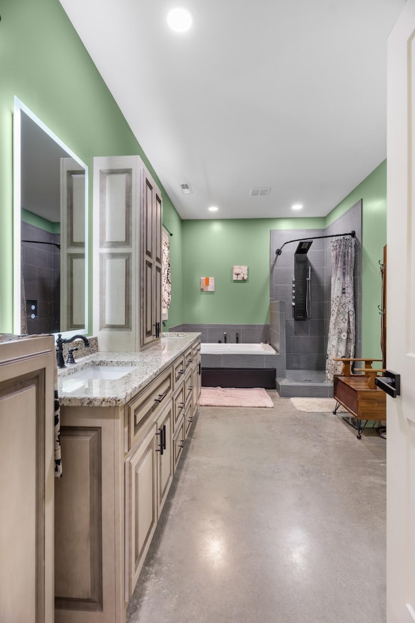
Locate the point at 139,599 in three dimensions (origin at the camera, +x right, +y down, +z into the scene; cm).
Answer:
(-29, 123, 130)

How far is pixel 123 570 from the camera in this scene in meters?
1.09

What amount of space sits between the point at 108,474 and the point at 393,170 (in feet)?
4.70

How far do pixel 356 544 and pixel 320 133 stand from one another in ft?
10.7

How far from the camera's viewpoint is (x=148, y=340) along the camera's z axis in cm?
253

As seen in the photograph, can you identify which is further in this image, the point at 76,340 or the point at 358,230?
the point at 358,230

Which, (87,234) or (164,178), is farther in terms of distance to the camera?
(164,178)

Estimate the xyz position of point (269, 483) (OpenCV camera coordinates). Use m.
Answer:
(0.45, 1.24, 2.19)

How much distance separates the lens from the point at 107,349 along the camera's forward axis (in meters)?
2.30

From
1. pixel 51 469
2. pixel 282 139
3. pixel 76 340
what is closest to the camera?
pixel 51 469

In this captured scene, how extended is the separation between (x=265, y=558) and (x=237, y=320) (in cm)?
437

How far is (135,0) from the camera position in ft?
5.53

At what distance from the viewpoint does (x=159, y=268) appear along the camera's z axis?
9.61ft

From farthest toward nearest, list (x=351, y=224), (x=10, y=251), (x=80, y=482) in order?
(x=351, y=224), (x=10, y=251), (x=80, y=482)

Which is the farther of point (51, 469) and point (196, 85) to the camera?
point (196, 85)

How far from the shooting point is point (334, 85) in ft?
7.65

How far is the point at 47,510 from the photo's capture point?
0.83 meters

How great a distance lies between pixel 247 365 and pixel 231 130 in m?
3.13

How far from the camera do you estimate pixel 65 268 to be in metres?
1.86

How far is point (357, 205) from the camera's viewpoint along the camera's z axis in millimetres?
4184

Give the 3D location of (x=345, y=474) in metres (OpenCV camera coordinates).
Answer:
(1.05, 1.24, 2.31)

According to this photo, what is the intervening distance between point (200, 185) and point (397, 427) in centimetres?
393

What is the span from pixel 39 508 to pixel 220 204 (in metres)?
4.82
